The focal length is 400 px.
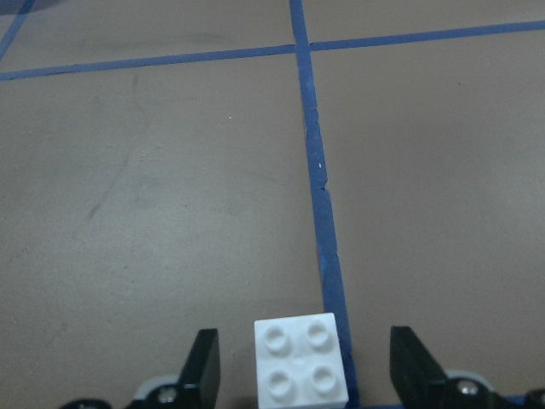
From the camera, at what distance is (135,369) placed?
16.9 cm

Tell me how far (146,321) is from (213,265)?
0.039 m

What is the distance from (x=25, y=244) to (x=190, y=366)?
13.8 cm

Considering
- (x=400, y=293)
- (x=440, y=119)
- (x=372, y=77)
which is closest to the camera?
(x=400, y=293)

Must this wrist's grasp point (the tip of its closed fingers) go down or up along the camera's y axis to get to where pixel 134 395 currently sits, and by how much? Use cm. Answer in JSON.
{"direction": "down", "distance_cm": 2.1}

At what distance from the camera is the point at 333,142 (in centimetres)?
23.2

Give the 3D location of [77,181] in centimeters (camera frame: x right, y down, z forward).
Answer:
(-11.5, -1.3, 23.1)

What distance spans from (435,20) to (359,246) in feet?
0.655

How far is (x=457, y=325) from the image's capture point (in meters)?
0.168

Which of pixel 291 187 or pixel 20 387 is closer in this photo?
pixel 20 387

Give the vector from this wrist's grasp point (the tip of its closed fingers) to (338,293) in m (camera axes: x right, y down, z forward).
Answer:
(0.017, -0.017, 0.020)

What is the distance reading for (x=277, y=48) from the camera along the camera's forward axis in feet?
0.942

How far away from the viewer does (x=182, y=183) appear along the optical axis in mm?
224

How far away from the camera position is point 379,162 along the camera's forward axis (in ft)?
0.724

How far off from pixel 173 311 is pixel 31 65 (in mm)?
241

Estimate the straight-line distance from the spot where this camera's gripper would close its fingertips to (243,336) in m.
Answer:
0.028

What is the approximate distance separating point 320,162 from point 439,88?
9.6 centimetres

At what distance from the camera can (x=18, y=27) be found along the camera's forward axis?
0.334 meters

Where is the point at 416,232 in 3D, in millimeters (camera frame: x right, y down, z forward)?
(70, 14, 194)

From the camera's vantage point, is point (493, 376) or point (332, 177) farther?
point (332, 177)

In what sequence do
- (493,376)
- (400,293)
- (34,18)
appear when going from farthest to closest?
(34,18), (400,293), (493,376)

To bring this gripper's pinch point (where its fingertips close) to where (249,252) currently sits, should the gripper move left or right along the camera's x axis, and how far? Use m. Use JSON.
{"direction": "left", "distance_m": 0.024}

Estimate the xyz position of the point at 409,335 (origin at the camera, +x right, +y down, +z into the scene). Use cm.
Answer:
(4.9, 4.7, 14.3)

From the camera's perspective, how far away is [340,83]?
0.260m

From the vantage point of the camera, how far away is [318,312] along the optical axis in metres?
0.176

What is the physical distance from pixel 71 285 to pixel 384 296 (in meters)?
0.150

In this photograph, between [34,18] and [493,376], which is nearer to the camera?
[493,376]
